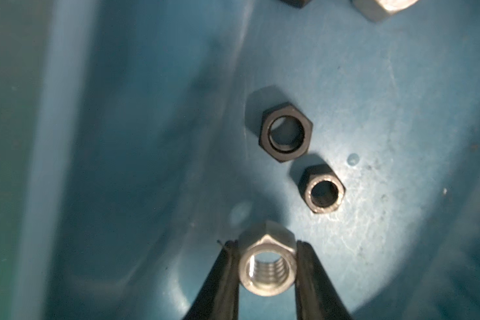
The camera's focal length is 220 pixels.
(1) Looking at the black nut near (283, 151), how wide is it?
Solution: 2 cm
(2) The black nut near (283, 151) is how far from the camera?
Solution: 9 cm
